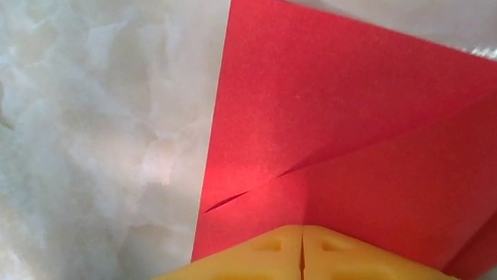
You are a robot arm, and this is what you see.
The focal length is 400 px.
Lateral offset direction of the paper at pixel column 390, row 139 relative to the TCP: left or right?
right

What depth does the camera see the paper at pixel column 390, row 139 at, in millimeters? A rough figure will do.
77 mm

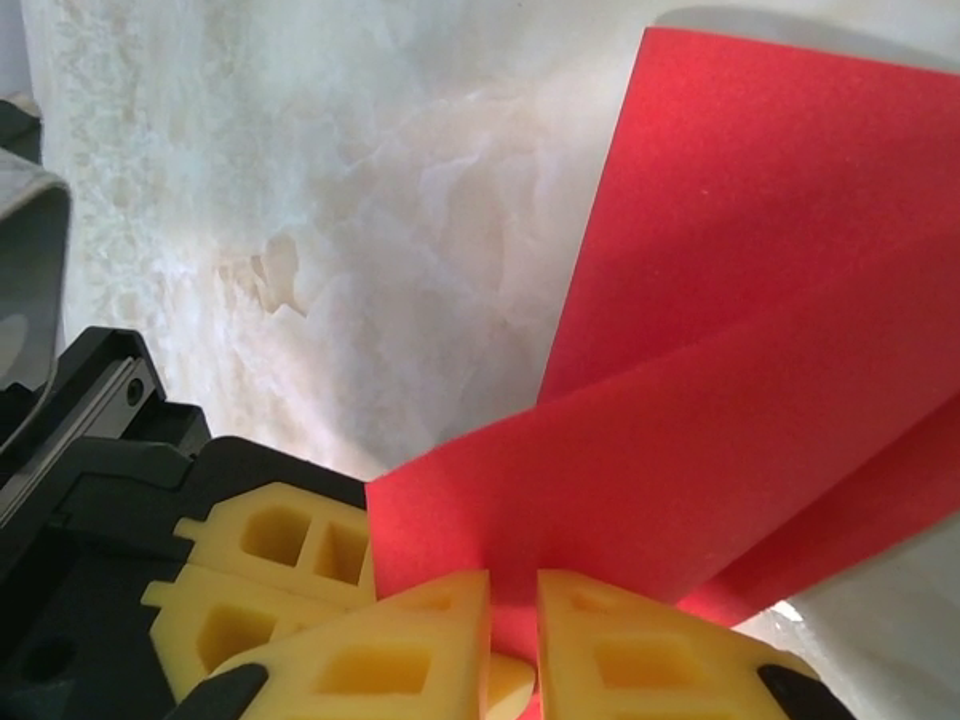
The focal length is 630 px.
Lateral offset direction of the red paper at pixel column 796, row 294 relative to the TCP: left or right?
right

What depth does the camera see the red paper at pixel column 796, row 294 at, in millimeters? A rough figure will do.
82 mm

